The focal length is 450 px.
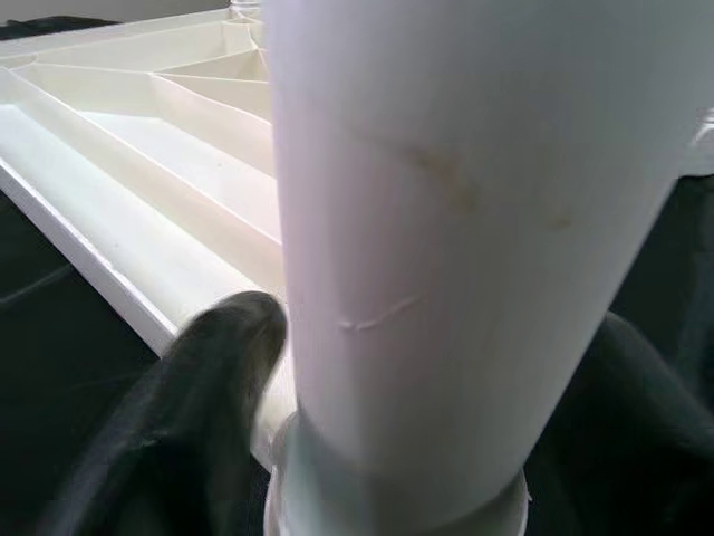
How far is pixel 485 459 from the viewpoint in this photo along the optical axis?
0.06 m

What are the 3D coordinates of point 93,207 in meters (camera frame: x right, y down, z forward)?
(-0.116, -0.024, 0.199)

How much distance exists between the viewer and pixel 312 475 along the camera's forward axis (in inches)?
2.75

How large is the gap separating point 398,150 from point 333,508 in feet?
0.18

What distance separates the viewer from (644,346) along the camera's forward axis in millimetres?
65

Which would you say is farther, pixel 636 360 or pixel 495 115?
pixel 636 360

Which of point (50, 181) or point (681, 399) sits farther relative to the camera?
point (50, 181)

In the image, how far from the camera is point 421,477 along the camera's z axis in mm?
60

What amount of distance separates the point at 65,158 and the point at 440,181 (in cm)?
24.4

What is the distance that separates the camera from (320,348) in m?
0.06

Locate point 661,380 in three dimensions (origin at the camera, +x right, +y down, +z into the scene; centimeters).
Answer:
(4.1, 1.6, 6.1)

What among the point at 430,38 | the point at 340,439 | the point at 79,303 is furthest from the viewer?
the point at 79,303

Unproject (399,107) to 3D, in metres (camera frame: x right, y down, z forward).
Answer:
(0.004, -0.015, 0.044)

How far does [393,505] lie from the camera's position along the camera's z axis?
0.209ft

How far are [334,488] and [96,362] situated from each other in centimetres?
12.6

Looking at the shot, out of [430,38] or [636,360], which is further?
[636,360]

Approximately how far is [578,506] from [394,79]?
6.2 cm

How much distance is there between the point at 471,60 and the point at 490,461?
0.05 m

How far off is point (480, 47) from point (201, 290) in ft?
0.46

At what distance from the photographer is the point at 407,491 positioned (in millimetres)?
62

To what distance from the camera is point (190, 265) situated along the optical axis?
0.559 ft

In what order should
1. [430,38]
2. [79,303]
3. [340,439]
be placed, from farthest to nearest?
[79,303]
[340,439]
[430,38]

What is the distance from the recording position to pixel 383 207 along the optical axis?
0.162ft
